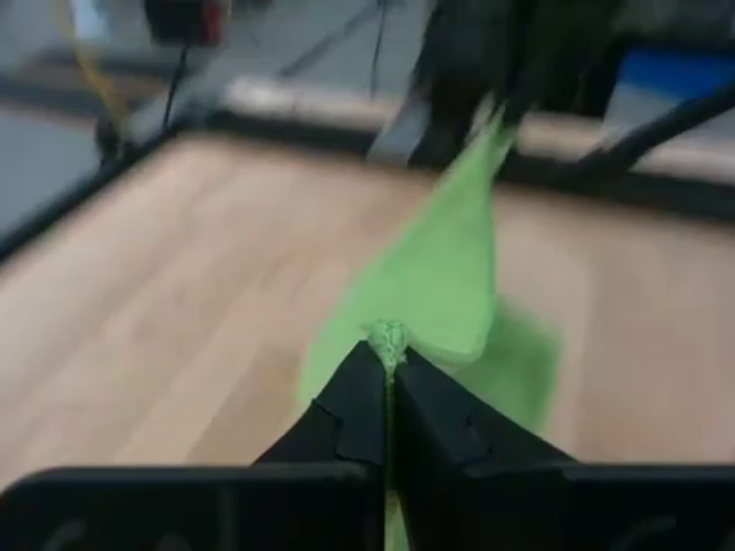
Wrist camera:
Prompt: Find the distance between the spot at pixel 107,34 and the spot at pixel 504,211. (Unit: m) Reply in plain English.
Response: Best guess: 4.411 m.

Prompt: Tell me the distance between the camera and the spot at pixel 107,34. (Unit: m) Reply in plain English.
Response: 3.840 m or so.

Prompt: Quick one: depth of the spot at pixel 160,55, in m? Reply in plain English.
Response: Looks like 3.466 m.

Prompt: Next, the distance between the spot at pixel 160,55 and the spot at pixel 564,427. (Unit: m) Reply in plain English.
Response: Around 3.905 m.

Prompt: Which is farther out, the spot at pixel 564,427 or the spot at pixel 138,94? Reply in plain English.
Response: The spot at pixel 138,94 is deeper.

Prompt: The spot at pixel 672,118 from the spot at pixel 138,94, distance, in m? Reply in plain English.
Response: They're about 3.217 m apart.

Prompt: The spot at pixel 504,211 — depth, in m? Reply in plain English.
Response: Looks like 0.524 m.

